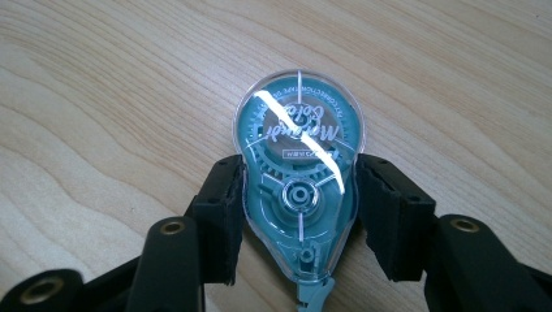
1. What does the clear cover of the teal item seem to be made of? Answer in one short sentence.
It seems to be made of clear plastic.
2. Say which is nearer to the lens: the teal correction-tape dispenser at x=298, y=189 or the spot at pixel x=471, y=163. Reply in plain English.
The teal correction-tape dispenser at x=298, y=189 sits closer.
3. Camera-to-spot at pixel x=491, y=95 range? Use cm. Reply in plain English.
12.8cm, roughly.
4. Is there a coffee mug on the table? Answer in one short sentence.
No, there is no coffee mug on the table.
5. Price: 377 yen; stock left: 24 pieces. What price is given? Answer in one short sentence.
The price given is 377 yen.
6. Estimate how far the spot at pixel x=491, y=95 lies from the spot at pixel x=378, y=196 in the physical scene. Use cm. Reply in plain English.
Approximately 9.4cm.
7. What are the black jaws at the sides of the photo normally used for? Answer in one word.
Grasping
